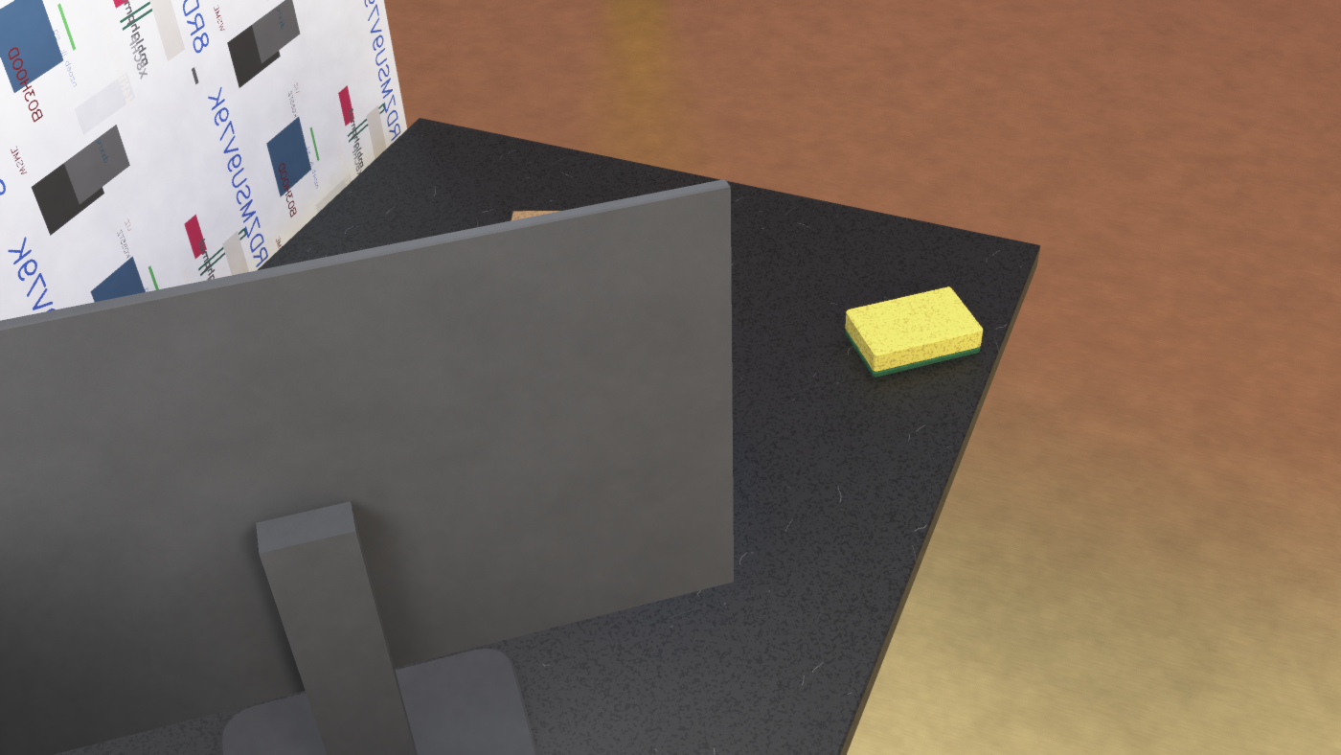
closer one? the point at (394, 676) / the point at (483, 259)
the point at (483, 259)

quick q: the sponge located at (913, 331) under 0.7 m from the cam?
no

Where along the depth axis is the point at (1244, 565), counting from the camera?
1.96 m

What is the distance between the camera and the point at (965, 644)?
1.88 m

Say the depth of the point at (407, 422).
0.81 m

